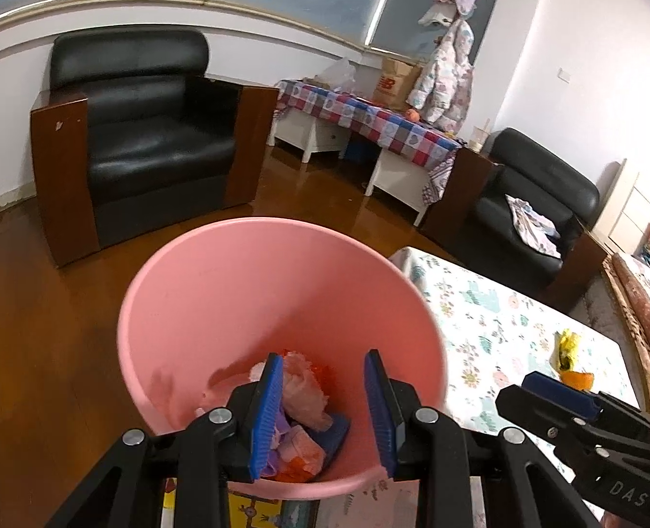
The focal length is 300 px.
Q1. Looking at this photo, what's the depth of the point at (x=524, y=248)? No need to be exact.
A1. The camera sees the point at (x=524, y=248) at a depth of 1.14 metres.

Q2. How much farther off is the point at (x=534, y=248) than the point at (x=223, y=452)? No need to be exact.
A2. Subtracting the depth of the point at (x=223, y=452) from that of the point at (x=534, y=248) gives 1.05 metres.

Q3. what depth is the point at (x=315, y=304) at
No need to be exact.
A3. The point at (x=315, y=304) appears at a camera distance of 0.31 metres.

Q4. distance from camera to the point at (x=337, y=91)? No need to be exact.
A4. Looking through the camera, the point at (x=337, y=91) is about 1.69 metres away.

Q5. How much is the distance from the point at (x=315, y=304) to the point at (x=400, y=71)? No need to be exact.
A5. The segment joining the point at (x=315, y=304) and the point at (x=400, y=71) has a length of 1.83 metres.

Q6. What's the range from the camera to the point at (x=306, y=389)? No need to be exact.
A6. The picture puts the point at (x=306, y=389) at a depth of 0.28 metres.

Q7. Checking: how far is the point at (x=400, y=71) from my camera right now? No need to be exact.
A7. The distance from the camera to the point at (x=400, y=71) is 1.55 metres.

